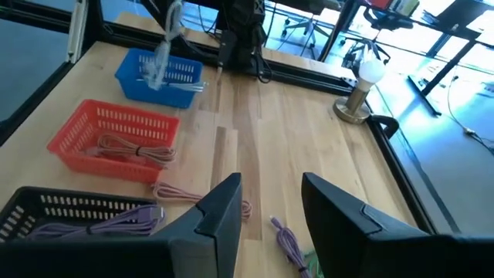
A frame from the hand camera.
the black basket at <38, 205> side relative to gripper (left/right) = left
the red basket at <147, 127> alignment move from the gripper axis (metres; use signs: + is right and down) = [-0.19, 0.08]
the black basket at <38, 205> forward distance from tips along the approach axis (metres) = 0.16
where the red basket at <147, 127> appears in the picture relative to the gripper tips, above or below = above
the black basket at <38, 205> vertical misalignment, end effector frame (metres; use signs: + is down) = 0.13
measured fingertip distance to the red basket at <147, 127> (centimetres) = 38
